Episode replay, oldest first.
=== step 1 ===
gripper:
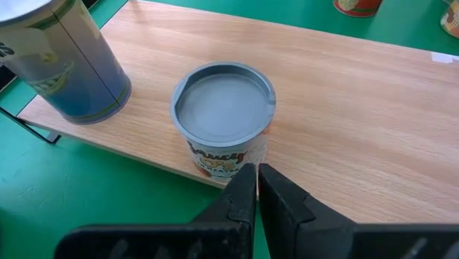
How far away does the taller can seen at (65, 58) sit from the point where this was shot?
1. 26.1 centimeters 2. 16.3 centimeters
2
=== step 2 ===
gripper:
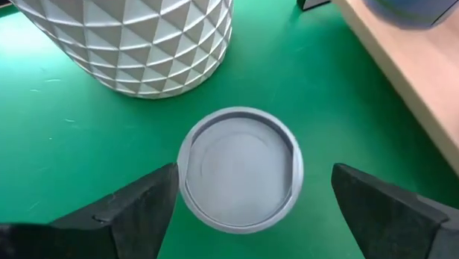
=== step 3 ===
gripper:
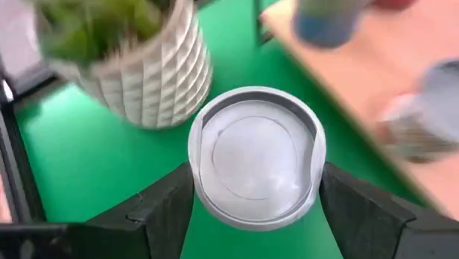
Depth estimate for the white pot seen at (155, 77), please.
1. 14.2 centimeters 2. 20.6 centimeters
2
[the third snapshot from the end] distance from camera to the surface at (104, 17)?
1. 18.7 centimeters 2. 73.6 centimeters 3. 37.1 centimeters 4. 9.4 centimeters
3
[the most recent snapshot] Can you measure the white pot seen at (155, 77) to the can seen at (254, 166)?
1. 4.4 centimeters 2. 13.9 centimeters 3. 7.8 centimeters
2
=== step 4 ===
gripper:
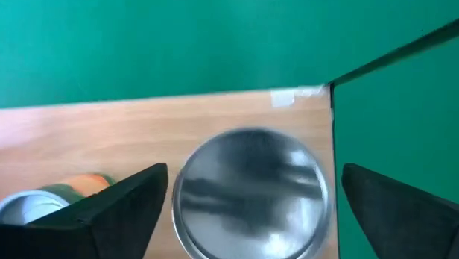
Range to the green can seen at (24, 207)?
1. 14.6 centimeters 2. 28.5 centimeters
1
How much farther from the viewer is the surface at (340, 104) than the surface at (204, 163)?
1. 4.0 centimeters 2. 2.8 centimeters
1
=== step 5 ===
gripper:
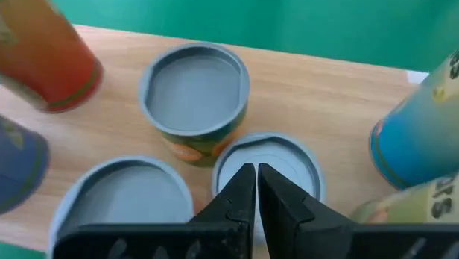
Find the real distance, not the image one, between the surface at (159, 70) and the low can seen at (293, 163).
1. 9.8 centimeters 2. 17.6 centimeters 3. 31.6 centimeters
1
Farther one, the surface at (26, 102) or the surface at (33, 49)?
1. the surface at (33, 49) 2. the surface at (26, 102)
2
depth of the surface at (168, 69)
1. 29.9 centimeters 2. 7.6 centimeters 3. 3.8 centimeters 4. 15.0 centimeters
4
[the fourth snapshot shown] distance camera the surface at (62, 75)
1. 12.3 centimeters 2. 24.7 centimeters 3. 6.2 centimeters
2
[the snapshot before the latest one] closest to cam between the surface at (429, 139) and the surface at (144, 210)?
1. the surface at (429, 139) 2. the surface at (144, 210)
2
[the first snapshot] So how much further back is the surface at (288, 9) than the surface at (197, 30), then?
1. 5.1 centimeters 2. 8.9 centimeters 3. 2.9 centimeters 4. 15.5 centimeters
2
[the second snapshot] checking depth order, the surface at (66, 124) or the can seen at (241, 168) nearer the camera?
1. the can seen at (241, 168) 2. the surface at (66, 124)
1
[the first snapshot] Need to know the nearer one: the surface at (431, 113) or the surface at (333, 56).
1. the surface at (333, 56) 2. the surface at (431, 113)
2
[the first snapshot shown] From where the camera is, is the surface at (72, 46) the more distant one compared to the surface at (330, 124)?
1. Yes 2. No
2
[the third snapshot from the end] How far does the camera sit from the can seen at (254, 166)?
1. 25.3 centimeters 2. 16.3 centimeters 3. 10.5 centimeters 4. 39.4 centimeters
3
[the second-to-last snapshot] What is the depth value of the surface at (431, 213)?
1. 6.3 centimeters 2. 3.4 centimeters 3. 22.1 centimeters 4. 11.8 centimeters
1
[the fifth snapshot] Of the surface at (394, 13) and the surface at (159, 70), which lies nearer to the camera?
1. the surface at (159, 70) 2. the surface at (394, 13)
1
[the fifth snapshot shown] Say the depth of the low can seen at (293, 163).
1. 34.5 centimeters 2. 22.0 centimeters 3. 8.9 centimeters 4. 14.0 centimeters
4
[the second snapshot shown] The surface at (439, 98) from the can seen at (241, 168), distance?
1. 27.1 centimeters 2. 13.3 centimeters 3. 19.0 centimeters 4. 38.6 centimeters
2
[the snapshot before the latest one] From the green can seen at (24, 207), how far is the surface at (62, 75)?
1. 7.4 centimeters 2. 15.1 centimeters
2
